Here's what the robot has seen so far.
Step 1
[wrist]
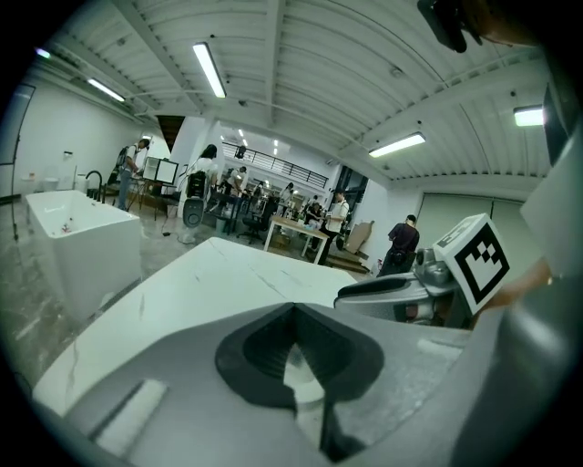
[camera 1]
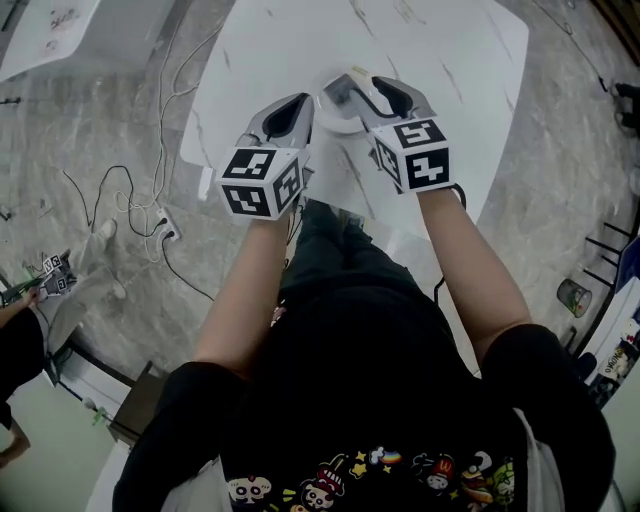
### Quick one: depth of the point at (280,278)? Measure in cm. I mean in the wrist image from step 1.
44cm.

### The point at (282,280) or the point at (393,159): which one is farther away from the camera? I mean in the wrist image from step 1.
The point at (393,159).

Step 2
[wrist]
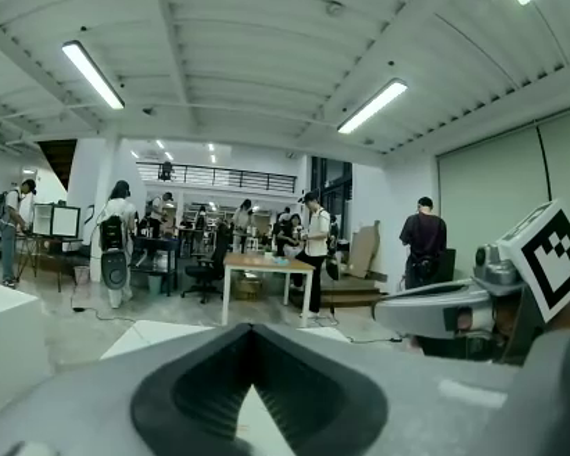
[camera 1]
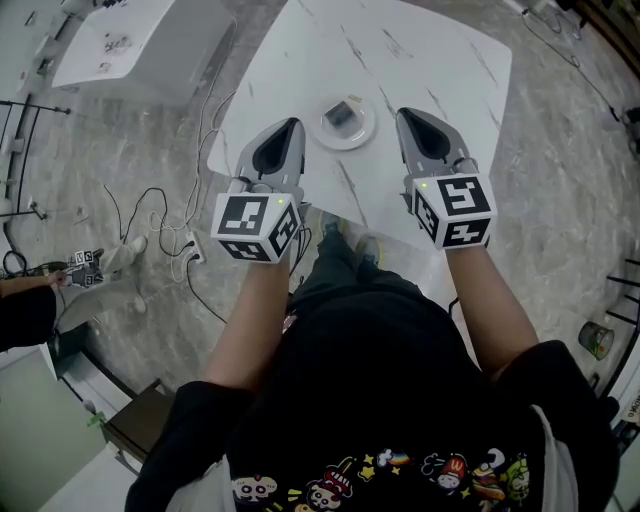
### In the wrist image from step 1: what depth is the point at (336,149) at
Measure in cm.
308cm.

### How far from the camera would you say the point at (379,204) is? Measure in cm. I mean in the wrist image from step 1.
389cm.

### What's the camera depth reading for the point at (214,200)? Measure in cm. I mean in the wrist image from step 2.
471cm.

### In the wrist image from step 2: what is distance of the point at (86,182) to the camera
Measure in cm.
271cm.

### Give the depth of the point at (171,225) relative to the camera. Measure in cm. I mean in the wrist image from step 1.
218cm.

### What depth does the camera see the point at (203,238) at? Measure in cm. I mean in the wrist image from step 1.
228cm.

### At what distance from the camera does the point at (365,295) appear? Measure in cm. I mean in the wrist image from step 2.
357cm.

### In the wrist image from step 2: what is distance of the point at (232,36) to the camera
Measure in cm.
148cm.

